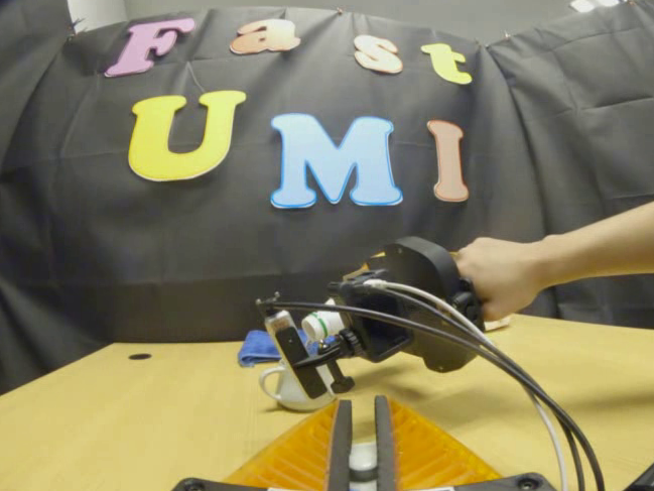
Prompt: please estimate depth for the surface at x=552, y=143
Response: 0.913 m

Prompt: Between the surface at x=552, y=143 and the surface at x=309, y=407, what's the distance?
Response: 1.208 m

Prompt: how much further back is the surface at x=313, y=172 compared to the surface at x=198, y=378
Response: 0.388 m

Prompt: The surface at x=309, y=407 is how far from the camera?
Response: 0.384 m

